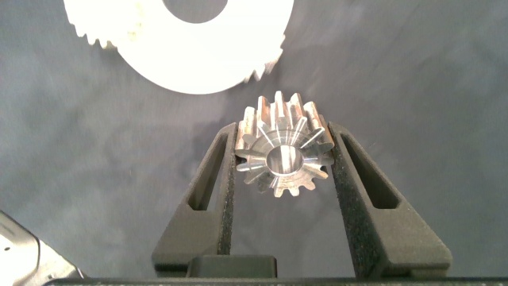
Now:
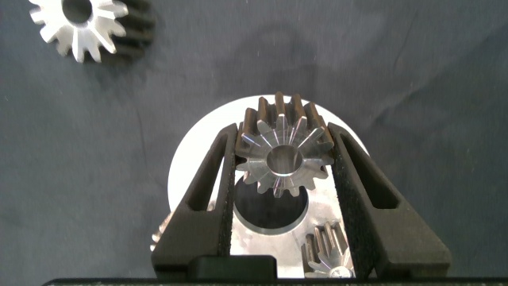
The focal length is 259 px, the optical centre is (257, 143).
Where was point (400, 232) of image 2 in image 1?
on the gripper
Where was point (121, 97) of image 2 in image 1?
out of view
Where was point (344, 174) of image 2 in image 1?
on the gripper
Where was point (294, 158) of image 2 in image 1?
moved
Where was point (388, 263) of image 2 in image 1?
on the gripper
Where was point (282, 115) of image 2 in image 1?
moved
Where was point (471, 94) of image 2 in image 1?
out of view
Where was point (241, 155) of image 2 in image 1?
on the gripper
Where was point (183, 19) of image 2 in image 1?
out of view
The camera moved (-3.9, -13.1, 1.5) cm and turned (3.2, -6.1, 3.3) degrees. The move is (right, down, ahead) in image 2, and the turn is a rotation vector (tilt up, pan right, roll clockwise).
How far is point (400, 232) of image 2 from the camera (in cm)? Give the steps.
Match in image 1: it moves with the camera, so can't triangulate
Depth ~ 6.8 cm
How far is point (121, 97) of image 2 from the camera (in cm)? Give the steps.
Match in image 1: out of view, so can't triangulate
Depth ~ 16.6 cm
